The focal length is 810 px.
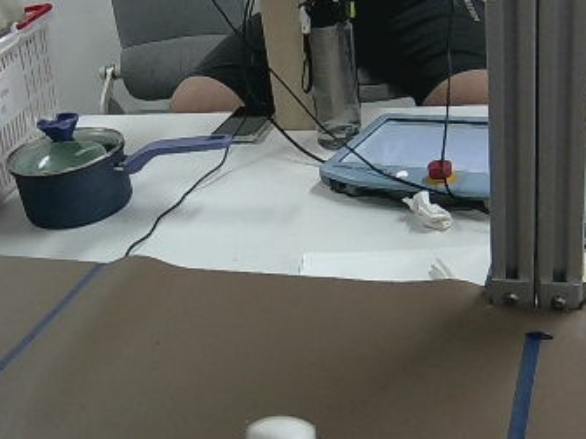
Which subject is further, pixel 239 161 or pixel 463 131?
pixel 239 161

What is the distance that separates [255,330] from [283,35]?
2.259 feet

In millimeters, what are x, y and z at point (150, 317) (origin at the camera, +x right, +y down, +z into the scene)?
(-122, 85, 686)

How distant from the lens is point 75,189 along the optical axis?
1075mm

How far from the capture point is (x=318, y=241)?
0.982 m

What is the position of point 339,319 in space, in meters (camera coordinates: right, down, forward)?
(0.036, 0.080, 0.649)

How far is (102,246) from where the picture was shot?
1.043 metres

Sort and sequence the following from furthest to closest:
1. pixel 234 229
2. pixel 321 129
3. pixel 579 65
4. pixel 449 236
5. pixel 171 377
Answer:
pixel 321 129, pixel 234 229, pixel 449 236, pixel 171 377, pixel 579 65

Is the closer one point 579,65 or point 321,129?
point 579,65

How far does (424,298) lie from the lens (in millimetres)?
662

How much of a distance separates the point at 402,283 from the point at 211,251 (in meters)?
0.364

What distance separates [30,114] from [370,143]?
55.7cm

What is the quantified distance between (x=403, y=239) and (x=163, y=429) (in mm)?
476

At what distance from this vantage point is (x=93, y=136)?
45.08 inches

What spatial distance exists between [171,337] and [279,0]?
0.706 m

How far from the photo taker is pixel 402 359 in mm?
595

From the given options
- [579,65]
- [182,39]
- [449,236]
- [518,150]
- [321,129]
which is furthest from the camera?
[182,39]

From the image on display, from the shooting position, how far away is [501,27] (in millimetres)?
534

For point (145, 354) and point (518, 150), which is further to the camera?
point (145, 354)

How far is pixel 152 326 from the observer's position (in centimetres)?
67.5

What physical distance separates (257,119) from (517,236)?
80.9 centimetres

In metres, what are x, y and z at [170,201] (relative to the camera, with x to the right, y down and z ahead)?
(-0.175, -0.026, 1.140)

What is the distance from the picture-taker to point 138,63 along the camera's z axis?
2.467 m
